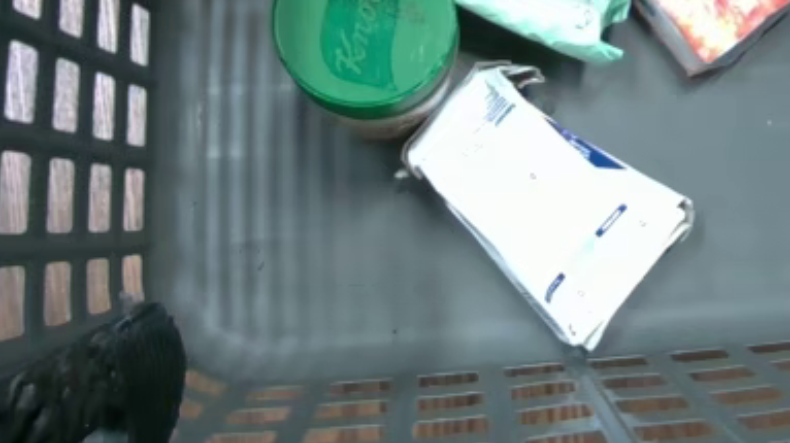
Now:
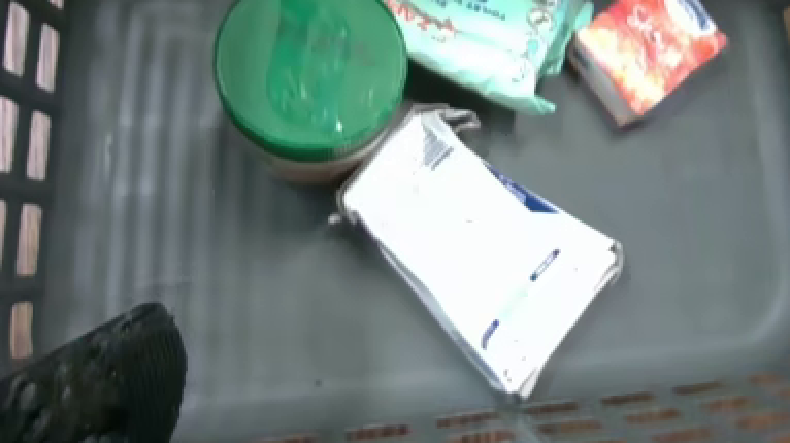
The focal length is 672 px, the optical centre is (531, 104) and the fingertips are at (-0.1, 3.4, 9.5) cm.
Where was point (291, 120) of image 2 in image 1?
[347, 79]
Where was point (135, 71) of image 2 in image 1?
[220, 43]
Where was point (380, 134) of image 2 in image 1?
[439, 91]
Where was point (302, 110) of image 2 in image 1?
[356, 69]
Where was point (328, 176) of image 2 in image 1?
[393, 132]
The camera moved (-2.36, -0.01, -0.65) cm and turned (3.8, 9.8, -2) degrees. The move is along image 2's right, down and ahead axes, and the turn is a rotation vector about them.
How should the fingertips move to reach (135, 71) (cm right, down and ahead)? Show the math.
Match in image 1: (220, 43)
Lens distortion: small
With the camera's turn undone = (220, 43) rotated by (-3.8, -9.8, 2) degrees = (71, 70)
Parallax in x = 71 − 135 = -64 px
Pixels from centre = 71 − 531 = -460 px
Depth = (focal length × move right − pixels from centre × move ahead) ÷ parallax = (672 × (-2.36) − (-460) × (-0.65)) ÷ (-64) = (-1585.92 − 299) ÷ (-64) = -1884.92 ÷ (-64) = 29.5 cm
Right of the camera ≈ -17.6 cm
Down from the camera ≈ -1.5 cm
Offset = (right, down, depth) − fingertips = (-17.6, -1.5, 29.5) − (-0.1, 3.4, 9.5) = (-17.5, -4.9, 20.0) cm
Between the fingers? no
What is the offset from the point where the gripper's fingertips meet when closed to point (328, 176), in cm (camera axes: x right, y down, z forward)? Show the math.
Match in image 1: (393, 132)
Lens distortion: small
With the camera's turn undone = (393, 132) rotated by (-3.8, -9.8, 2) degrees = (265, 172)
Parallax in x = 265 − 328 = -63 px
Pixels from centre = 265 − 531 = -266 px
Depth = (focal length × move right − pixels from centre × move ahead) ÷ parallax = (672 × (-2.36) − (-266) × (-0.65)) ÷ (-63) = (-1585.92 − 172.9) ÷ (-63) = -1758.82 ÷ (-63) = 27.9 cm
Right of the camera = (x − centre x) × depth ÷ focal length = (328 − 531) × 27.9 ÷ 672 = -8.4 cm
Down from the camera = (y − centre y) × depth ÷ focal length = (176 − 104) × 27.9 ÷ 672 = 3.0 cm
Offset = (right, down, depth) − fingertips = (-8.4, 3.0, 27.9) − (-0.1, 3.4, 9.5) = (-8.3, -0.4, 18.4) cm
Between the fingers? no
